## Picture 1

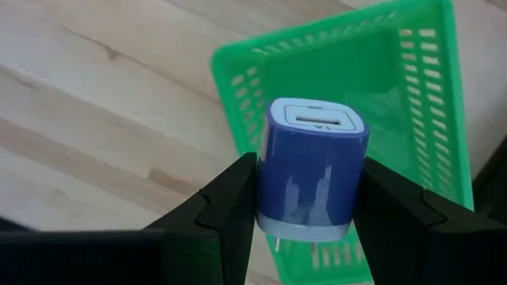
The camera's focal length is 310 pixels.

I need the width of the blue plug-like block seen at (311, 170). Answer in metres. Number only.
0.029
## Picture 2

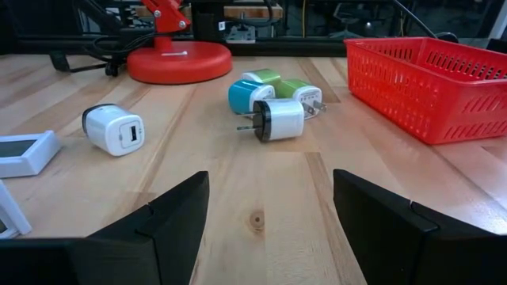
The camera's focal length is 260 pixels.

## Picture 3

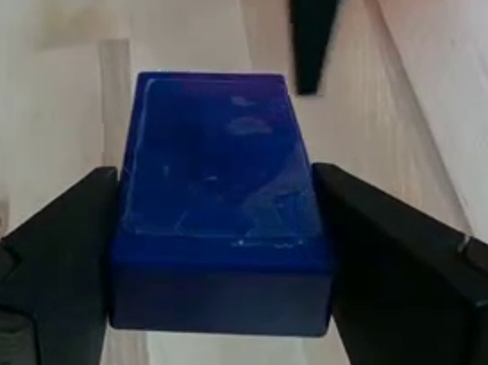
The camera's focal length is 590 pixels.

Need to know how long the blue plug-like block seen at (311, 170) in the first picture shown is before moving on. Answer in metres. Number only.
0.043
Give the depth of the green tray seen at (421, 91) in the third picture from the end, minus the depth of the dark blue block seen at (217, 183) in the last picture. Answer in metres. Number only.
0.091
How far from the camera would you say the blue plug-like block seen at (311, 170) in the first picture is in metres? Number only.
0.081
